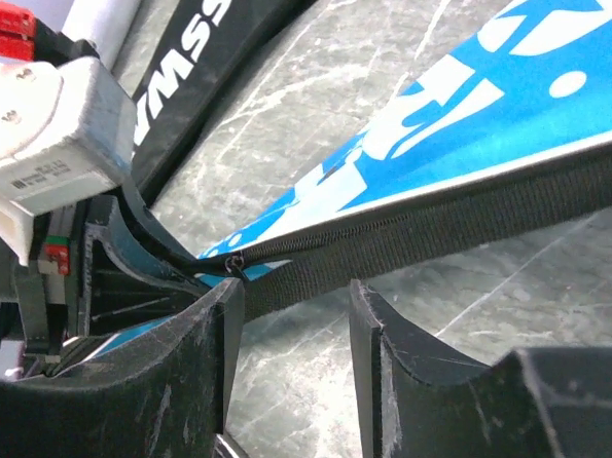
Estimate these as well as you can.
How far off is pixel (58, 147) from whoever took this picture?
Around 12.8 cm

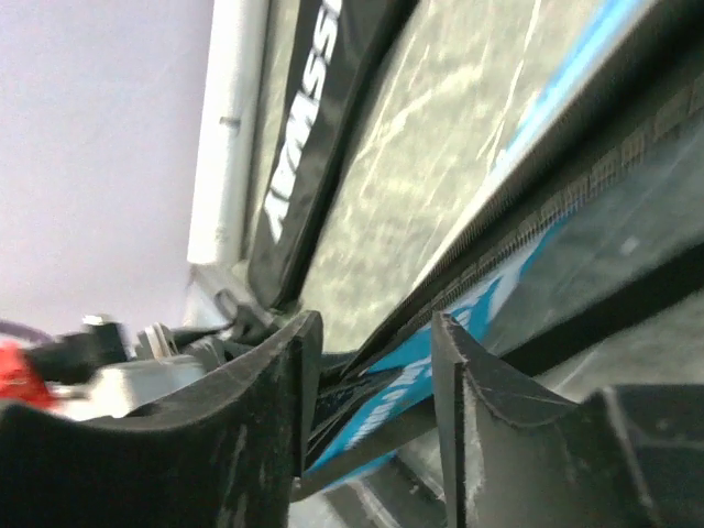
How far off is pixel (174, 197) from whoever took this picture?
Around 75.9 cm

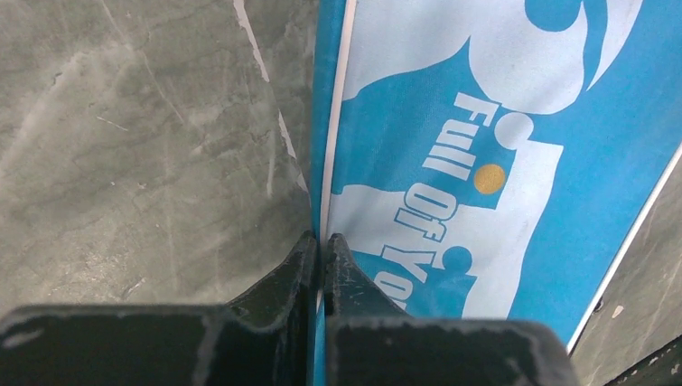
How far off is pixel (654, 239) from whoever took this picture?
Around 24.5 cm

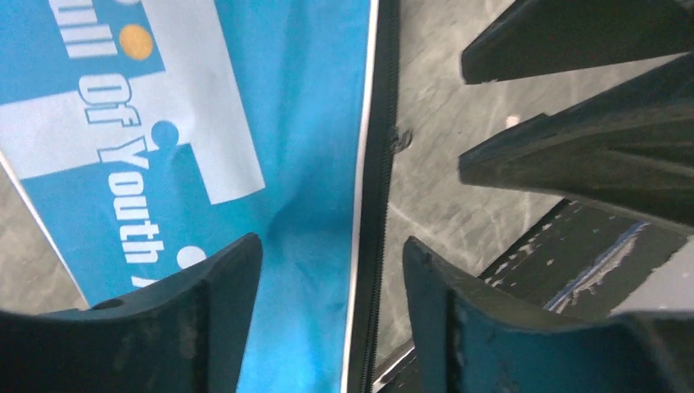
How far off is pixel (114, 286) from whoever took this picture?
Around 15.7 cm

